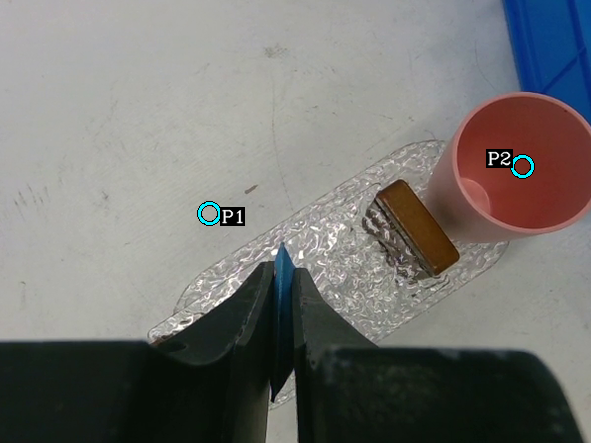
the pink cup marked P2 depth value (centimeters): 25.4
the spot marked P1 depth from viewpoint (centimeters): 32.1
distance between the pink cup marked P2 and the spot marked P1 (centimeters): 23.2
